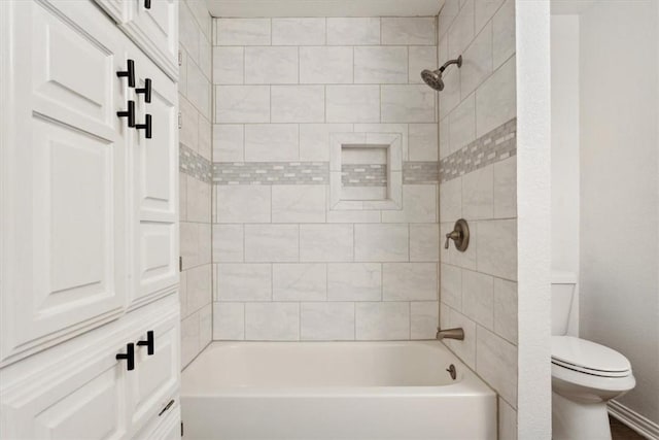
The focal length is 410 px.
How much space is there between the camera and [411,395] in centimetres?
163

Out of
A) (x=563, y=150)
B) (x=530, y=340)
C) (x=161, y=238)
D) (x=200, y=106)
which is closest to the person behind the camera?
(x=161, y=238)

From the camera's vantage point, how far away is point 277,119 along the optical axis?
2463 mm

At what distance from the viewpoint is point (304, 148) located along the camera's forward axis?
2.46 m

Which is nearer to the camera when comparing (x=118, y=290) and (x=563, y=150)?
(x=118, y=290)

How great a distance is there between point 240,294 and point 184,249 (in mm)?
624

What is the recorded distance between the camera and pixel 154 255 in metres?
0.96

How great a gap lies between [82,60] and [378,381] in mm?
2191

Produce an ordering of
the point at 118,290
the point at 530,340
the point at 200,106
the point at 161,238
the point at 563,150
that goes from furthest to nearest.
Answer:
the point at 563,150 → the point at 200,106 → the point at 530,340 → the point at 161,238 → the point at 118,290

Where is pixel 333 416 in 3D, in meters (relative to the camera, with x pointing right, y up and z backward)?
(0.01, -0.78, -1.62)

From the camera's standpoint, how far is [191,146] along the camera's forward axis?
6.68ft

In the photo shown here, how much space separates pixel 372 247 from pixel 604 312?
154 cm

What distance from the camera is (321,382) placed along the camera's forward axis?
2375 millimetres

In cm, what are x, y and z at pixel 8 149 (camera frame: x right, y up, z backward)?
(-41, 9, -52)

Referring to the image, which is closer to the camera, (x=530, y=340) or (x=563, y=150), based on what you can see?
(x=530, y=340)

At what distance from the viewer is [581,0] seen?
258 cm

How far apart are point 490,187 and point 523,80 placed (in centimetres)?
43

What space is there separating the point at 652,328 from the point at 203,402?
7.80ft

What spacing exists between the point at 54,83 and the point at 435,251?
218cm

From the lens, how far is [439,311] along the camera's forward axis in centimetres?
247

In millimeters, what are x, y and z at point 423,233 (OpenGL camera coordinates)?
(574, -82, -2477)

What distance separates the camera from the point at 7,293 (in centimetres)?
52
